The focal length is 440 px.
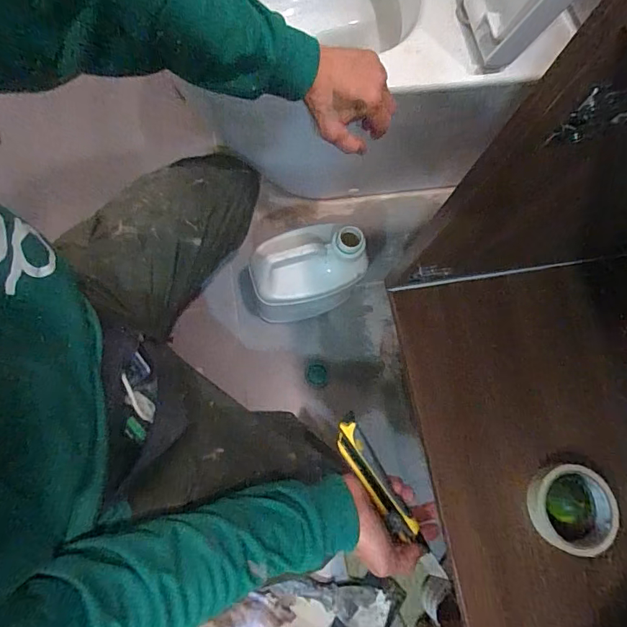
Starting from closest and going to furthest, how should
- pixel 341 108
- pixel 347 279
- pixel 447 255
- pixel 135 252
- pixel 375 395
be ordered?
pixel 341 108
pixel 447 255
pixel 135 252
pixel 347 279
pixel 375 395

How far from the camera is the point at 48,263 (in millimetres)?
402

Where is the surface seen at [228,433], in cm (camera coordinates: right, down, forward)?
(-11.3, 15.4, 59.8)

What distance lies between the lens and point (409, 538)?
0.528 metres

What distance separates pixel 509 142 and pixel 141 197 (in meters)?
0.493

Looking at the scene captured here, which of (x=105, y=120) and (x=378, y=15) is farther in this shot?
(x=105, y=120)

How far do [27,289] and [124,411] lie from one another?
173mm

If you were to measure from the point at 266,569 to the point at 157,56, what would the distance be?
487 millimetres

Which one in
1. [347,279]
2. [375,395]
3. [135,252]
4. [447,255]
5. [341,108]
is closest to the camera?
[341,108]

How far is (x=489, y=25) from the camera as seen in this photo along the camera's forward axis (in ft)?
1.630

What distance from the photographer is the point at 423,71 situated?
0.521 m

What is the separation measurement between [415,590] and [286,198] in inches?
29.06

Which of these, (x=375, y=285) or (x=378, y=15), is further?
(x=375, y=285)

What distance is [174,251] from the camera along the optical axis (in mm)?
612

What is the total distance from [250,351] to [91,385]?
412mm

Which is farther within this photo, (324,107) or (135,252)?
(135,252)

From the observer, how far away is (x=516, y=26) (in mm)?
466

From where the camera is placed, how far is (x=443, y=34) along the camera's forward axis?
0.543 m

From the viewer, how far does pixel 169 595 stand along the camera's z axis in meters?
0.381

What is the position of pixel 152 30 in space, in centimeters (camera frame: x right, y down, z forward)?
(-14.0, -24.5, 35.7)

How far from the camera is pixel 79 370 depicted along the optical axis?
0.436 metres

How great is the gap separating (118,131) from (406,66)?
64.8 centimetres

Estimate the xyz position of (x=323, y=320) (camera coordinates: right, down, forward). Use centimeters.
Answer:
(1.7, 0.9, 85.5)
